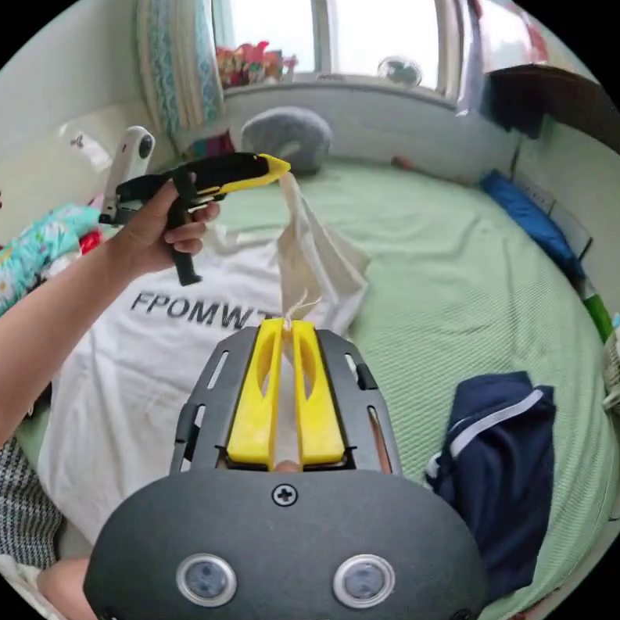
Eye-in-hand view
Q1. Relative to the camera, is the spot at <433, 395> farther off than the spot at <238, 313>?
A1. no

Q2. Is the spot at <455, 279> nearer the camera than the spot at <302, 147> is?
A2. yes

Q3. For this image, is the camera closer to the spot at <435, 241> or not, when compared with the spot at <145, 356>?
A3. no

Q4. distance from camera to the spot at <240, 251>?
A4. 42.6 centimeters

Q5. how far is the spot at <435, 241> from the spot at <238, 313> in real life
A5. 48.4 centimeters

